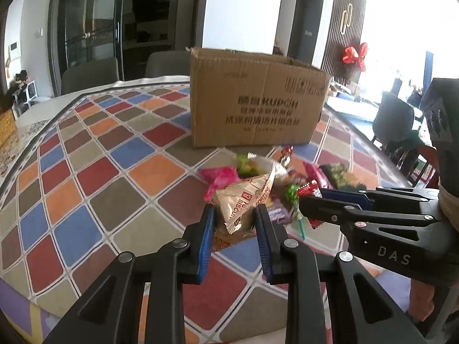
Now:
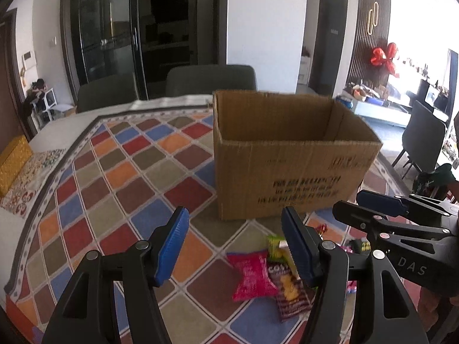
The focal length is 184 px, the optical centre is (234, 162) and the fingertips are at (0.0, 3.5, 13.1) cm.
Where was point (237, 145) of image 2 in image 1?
[209, 59]
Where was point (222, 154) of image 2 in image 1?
[197, 68]
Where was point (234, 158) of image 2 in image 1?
[206, 69]
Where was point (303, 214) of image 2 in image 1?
[269, 146]
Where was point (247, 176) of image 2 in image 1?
[216, 90]
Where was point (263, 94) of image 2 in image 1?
[231, 51]
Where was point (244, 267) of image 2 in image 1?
[215, 176]
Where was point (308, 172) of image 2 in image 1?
[267, 91]
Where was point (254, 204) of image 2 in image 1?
[223, 123]
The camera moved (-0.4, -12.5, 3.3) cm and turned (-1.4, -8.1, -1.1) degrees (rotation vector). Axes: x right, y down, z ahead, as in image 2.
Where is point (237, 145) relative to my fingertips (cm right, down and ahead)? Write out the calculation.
In image 1: (209, 59)
Lens distortion: too large to triangulate
Estimated depth: about 17.9 cm
Right of the camera = (x - centre x) * depth / focal length = (237 - 234) * 17.9 / 184 = 0.3 cm
Down from the camera = (y - centre y) * depth / focal length = (145 - 162) * 17.9 / 184 = -1.7 cm
From the fingertips = (right, down, depth) - fingertips = (0.3, -1.7, 17.9) - (0.0, 3.5, 13.1) = (0.3, -5.2, 4.8) cm
Between the fingers? no
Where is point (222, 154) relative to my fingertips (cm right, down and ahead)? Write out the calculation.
In image 1: (197, 68)
Lens distortion: too large to triangulate
Estimated depth: about 18.5 cm
Right of the camera = (x - centre x) * depth / focal length = (222 - 234) * 18.5 / 184 = -1.2 cm
Down from the camera = (y - centre y) * depth / focal length = (154 - 162) * 18.5 / 184 = -0.8 cm
From the fingertips = (right, down, depth) - fingertips = (-1.2, -0.8, 18.5) - (0.0, 3.5, 13.1) = (-1.2, -4.3, 5.4) cm
Between the fingers? no
